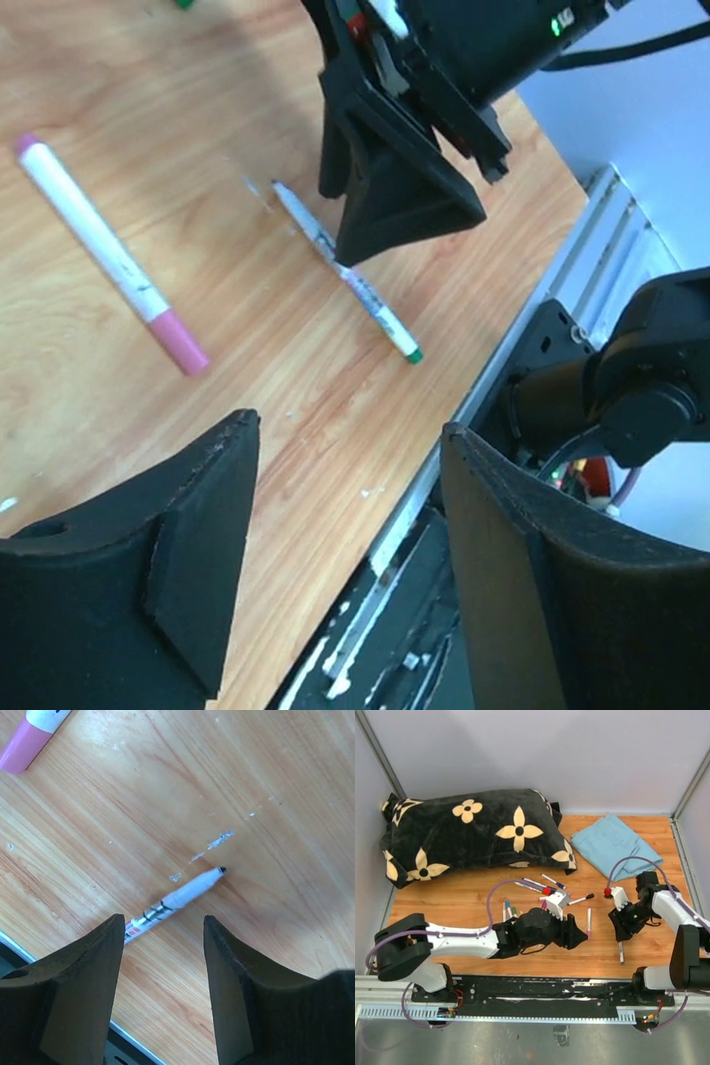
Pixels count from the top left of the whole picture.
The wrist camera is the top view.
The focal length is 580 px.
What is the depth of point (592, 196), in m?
0.53
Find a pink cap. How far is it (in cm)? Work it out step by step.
Location: (181, 345)
Opposite edges: (158, 315), (200, 370)
Apparent span = √((200 − 158)² + (370 − 315)²) = 69 px
Real span ≈ 3.1 cm
Distance = focal length × real span ÷ apparent span = 580 × 3.1 ÷ 69 = 26.1 cm
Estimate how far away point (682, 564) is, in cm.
4.2
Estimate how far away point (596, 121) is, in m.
0.54
